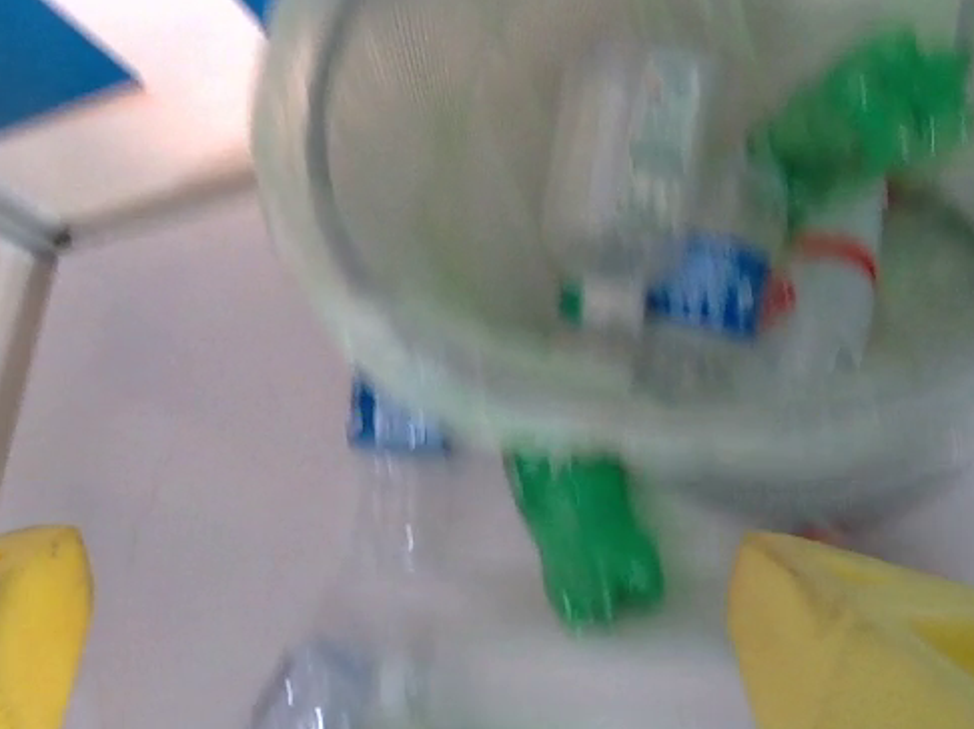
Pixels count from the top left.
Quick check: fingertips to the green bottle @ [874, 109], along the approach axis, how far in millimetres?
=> 271 mm
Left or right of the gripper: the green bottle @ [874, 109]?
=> right
